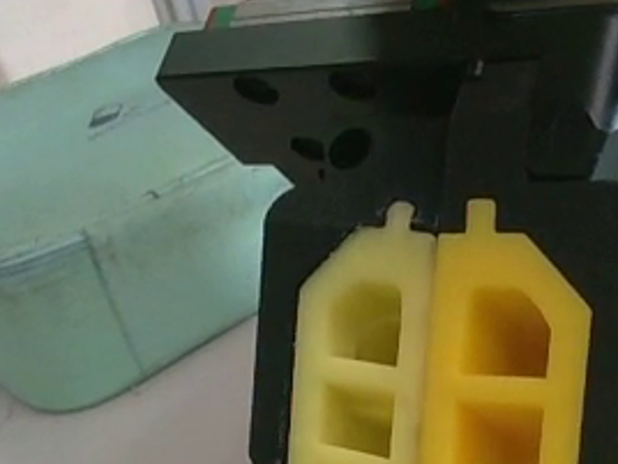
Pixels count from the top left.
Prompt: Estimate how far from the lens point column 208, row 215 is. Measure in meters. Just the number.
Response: 0.460

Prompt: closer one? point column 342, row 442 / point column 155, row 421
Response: point column 342, row 442

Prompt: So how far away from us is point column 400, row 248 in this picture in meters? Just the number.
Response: 0.110

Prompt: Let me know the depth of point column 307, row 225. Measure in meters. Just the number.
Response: 0.119

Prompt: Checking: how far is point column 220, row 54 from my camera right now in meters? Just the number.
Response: 0.138

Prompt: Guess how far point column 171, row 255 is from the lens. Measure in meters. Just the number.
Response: 0.453

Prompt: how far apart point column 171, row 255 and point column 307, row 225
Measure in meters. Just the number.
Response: 0.340

